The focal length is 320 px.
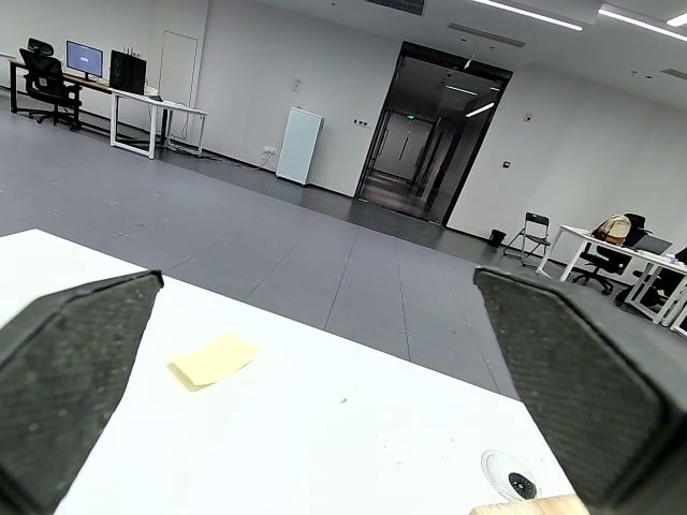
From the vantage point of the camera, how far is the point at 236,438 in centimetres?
30.1

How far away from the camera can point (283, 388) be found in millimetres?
373

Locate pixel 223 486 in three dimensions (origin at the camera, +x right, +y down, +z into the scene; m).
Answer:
(-0.091, 0.174, 0.260)

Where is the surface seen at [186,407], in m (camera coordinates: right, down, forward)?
(-0.147, 0.134, 0.316)

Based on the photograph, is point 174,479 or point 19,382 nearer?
point 19,382

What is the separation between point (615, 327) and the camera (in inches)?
2.22

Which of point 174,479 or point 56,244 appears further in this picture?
point 56,244

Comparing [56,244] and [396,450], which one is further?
[56,244]

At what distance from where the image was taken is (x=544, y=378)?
0.068 m

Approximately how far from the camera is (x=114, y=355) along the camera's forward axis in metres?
0.077

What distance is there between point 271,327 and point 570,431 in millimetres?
437

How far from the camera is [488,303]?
0.296 ft

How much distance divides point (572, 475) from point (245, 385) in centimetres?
34.7

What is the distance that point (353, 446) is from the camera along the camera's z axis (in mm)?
330

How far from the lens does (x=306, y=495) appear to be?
0.274 metres

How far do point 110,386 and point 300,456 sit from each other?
27.3 cm

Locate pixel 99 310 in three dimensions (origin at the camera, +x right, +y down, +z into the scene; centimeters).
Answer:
(-5.2, 0.9, 7.2)

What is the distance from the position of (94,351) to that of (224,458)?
0.853ft

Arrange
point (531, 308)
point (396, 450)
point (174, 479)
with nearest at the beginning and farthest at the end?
point (531, 308)
point (174, 479)
point (396, 450)

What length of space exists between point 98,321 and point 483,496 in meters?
0.382

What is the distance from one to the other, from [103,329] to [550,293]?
0.318 feet

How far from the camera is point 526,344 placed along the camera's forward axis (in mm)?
74

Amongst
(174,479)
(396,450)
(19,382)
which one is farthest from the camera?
(396,450)
